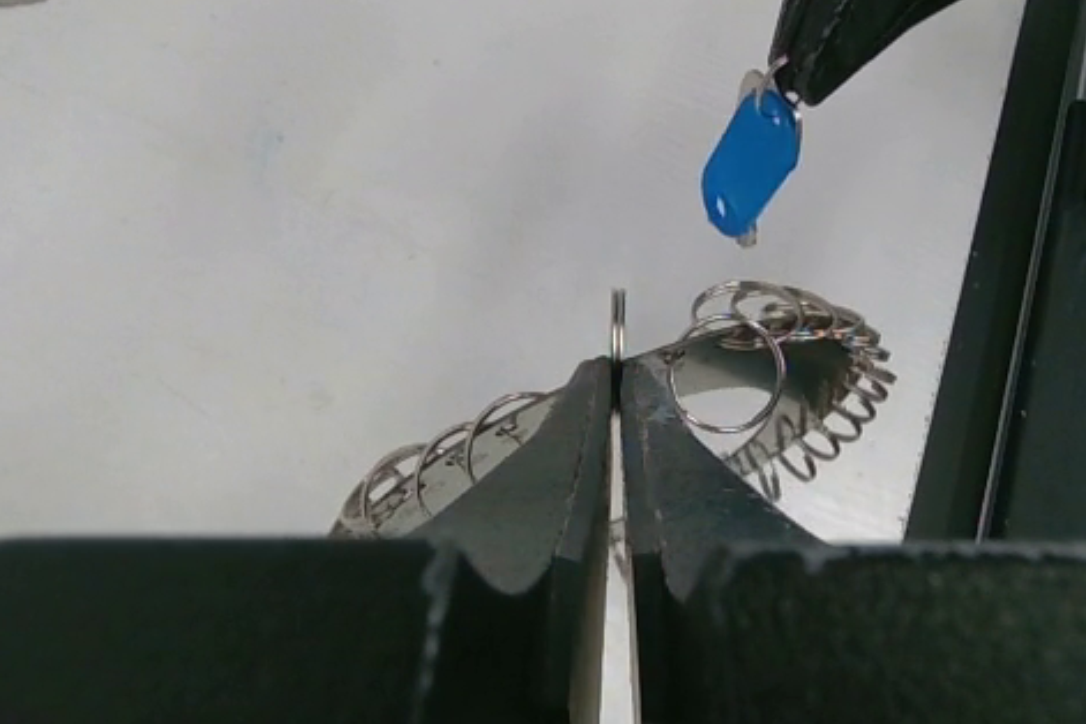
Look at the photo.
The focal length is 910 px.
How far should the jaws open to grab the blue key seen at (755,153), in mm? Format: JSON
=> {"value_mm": 17}
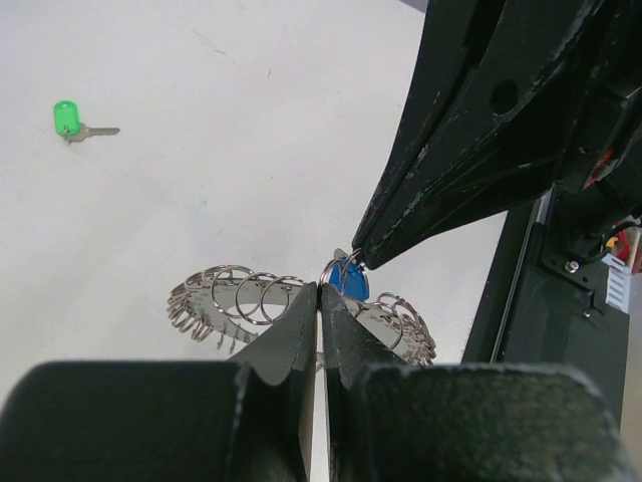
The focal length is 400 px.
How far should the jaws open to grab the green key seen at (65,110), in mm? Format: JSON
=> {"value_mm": 24}
